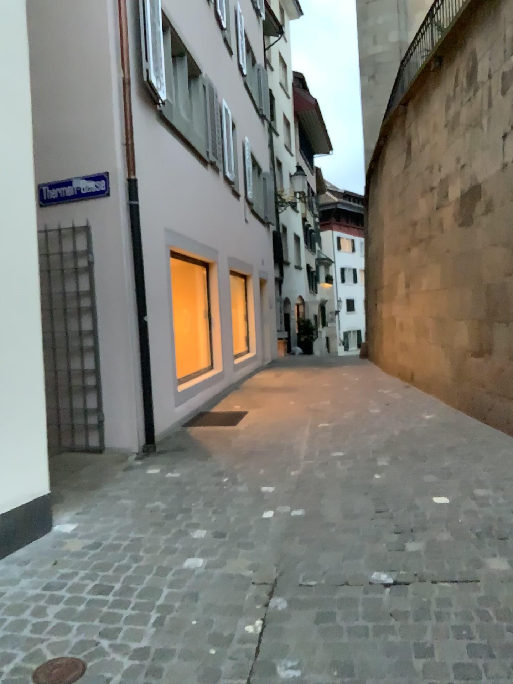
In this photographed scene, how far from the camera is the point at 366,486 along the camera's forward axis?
3.96 meters

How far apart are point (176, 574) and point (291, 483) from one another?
1.49 metres

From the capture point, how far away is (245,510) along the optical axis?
12.0ft

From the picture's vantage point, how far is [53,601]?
8.40 feet

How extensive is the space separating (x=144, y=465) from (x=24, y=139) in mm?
2704

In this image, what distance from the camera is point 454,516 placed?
3.32m

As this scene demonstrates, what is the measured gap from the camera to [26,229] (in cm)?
320

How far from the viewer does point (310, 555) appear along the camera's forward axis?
117 inches

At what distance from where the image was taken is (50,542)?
3158 mm

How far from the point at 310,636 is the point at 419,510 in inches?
55.7

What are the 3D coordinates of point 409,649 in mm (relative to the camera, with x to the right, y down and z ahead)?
(573, 1175, 2139)

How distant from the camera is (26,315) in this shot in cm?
320

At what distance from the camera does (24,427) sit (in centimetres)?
319

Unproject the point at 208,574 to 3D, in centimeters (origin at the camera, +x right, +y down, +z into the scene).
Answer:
(-23, 118, 282)

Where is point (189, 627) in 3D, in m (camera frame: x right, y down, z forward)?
(-0.27, 1.22, 2.37)

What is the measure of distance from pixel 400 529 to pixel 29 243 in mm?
2623

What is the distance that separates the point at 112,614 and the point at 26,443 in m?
1.16
